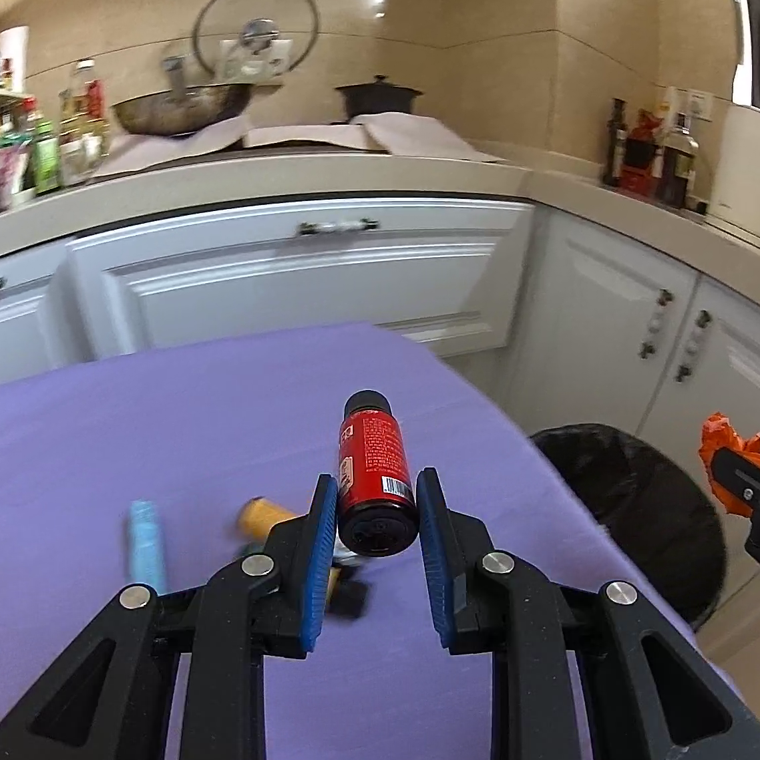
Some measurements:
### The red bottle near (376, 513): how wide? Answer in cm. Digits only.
2

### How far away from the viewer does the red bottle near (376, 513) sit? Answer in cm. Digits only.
11

